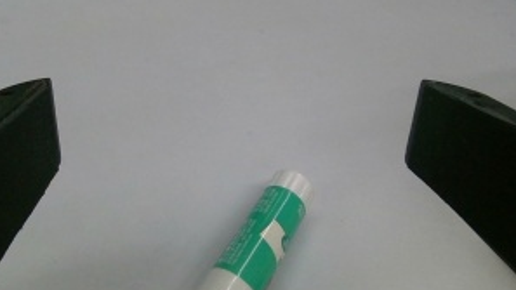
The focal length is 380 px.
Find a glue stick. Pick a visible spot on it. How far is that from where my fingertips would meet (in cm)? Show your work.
Where the fingertips would meet: pixel (240, 115), depth ~ 11.4 cm
Glue stick: pixel (240, 275), depth ~ 16.5 cm
Ahead = object depth - fingertip depth = 16.5 - 11.4 = 5.1 cm
Right of the fingertips ~ 0.4 cm
Down from the fingertips ~ 7.3 cm
Straight-line distance = sqrt(ahead**2 + right**2 + down**2) = sqrt(5.1**2 + 0.4**2 + 7.3**2) = 8.9 cm
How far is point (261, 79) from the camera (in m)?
0.311
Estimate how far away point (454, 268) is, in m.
0.210
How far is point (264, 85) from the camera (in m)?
0.306
